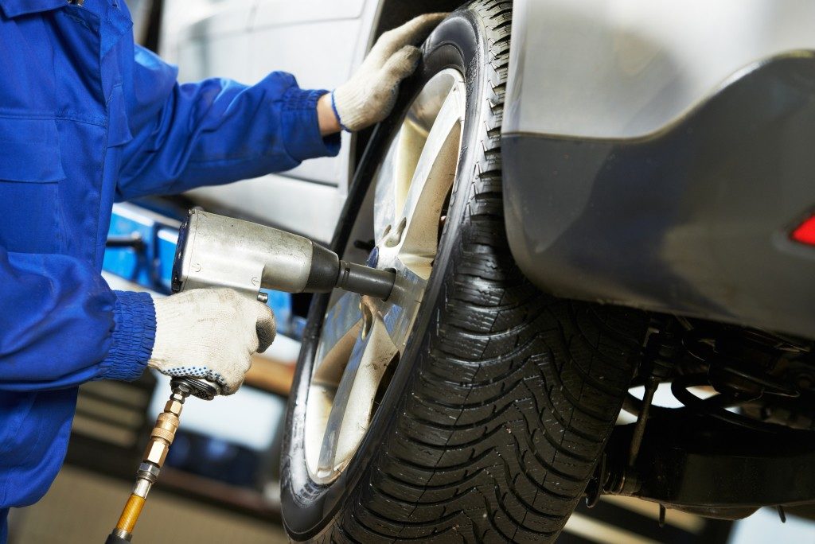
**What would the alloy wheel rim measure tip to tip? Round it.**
Roughly 0.4 metres.

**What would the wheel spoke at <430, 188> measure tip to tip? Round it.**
Roughly 0.2 metres.

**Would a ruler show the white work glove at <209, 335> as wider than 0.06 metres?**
Yes.

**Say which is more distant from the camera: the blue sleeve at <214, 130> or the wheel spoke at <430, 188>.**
The blue sleeve.

